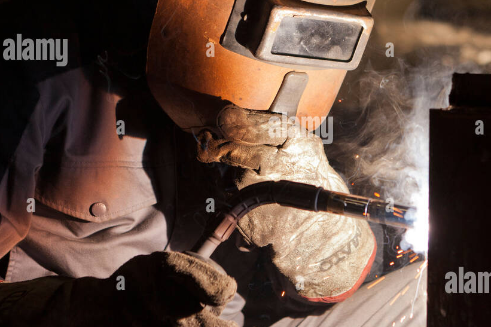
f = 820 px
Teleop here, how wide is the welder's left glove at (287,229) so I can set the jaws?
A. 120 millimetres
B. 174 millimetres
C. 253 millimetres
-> A
